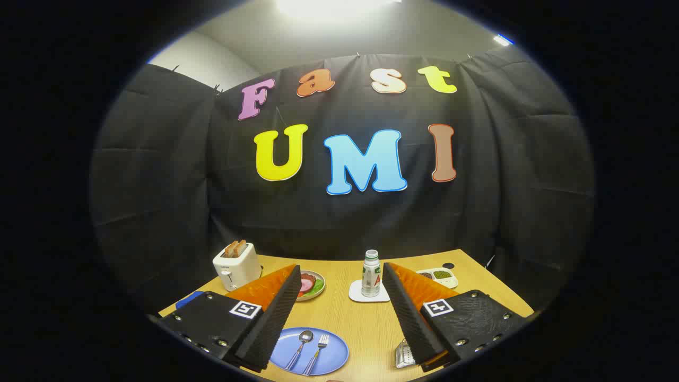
Using depth, how far is pixel (423, 249) from the bottle at (371, 274)? In inches, please. Number only. Don't guess: give "unknown" if it isn't shown. 16.5
Point to a toaster, then give the depth in inches. Don't guess: give "unknown" if it isn't shown. (236, 265), 17.9 inches
